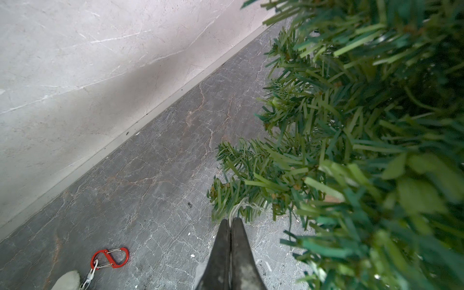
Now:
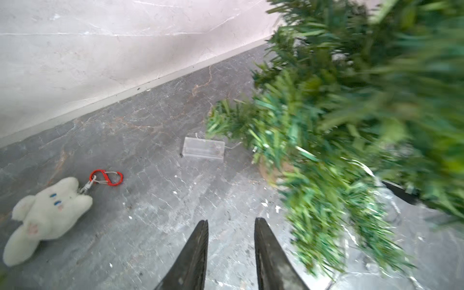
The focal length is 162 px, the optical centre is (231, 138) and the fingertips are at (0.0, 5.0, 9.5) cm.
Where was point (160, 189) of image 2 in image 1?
[175, 256]
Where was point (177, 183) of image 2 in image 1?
[192, 242]
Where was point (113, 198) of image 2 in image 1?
[123, 283]
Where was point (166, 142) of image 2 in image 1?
[169, 193]
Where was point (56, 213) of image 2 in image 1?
out of view
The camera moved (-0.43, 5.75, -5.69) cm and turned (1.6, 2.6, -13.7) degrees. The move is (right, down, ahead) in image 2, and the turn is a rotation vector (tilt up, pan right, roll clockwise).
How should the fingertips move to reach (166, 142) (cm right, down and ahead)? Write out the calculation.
Match in image 1: (169, 193)
Lens distortion: small, but non-square pixels can throw off triangulation
Depth ≈ 32.2 cm
Right of the camera = (x - centre x) × depth / focal length = (166 - 231) × 32.2 / 162 = -12.9 cm
Down from the camera = (y - centre y) × depth / focal length = (142 - 138) × 32.2 / 162 = 0.8 cm
Offset = (right, down, depth) - fingertips = (-12.9, 0.8, 32.2) - (0.0, 5.0, 9.5) = (-12.9, -4.2, 22.7) cm
If I closed now, would that point be between the fingertips? no
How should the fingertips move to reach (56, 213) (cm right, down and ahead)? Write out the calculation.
Match in image 1: out of view, so can't triangulate
Depth ≈ 21.5 cm
Right of the camera ≈ -23.2 cm
Down from the camera ≈ 9.3 cm
Offset = (right, down, depth) - fingertips = (-23.2, 9.3, 21.5) - (0.0, 5.0, 9.5) = (-23.2, 4.3, 12.0) cm
If I closed now, would that point be between the fingertips? no
